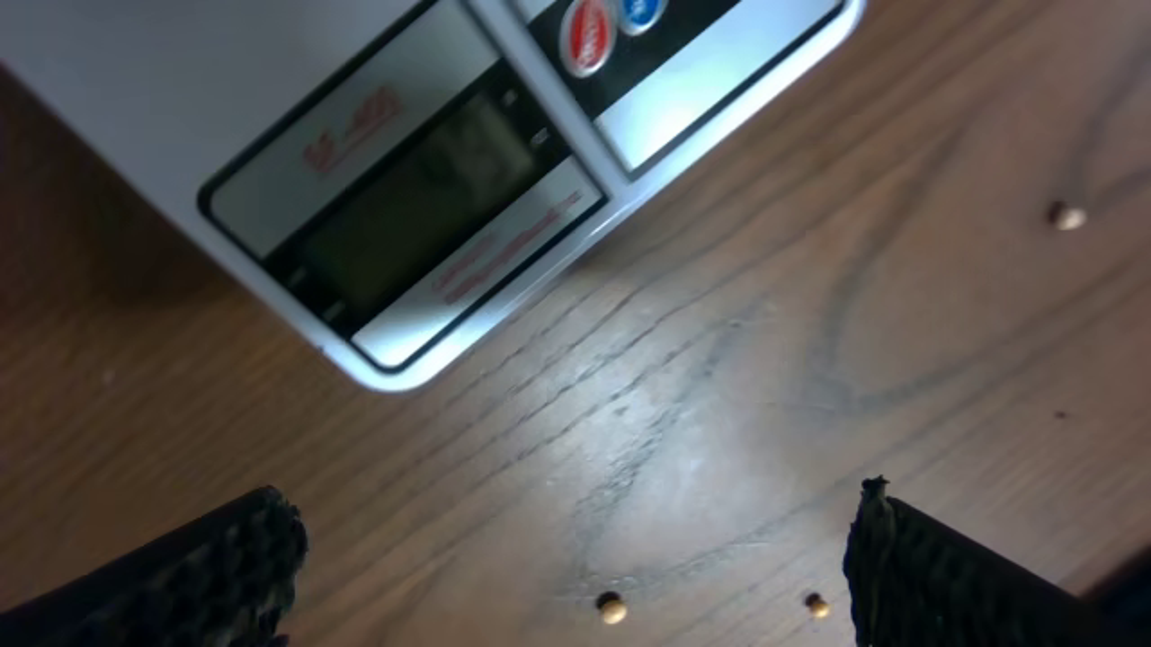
Quick check: is the display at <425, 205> less than 10 mm wide? Write 1 for yes and 0 for no. -> 0
The display at <425, 205> needs to end up where the white rounded-rectangular digital scale at <392, 150> is; how far left/right, up/down and forward/back should it go by the camera's axes? (Unit: millimetres) Count right and down and forward as positive. -> (-5, -11, -6)
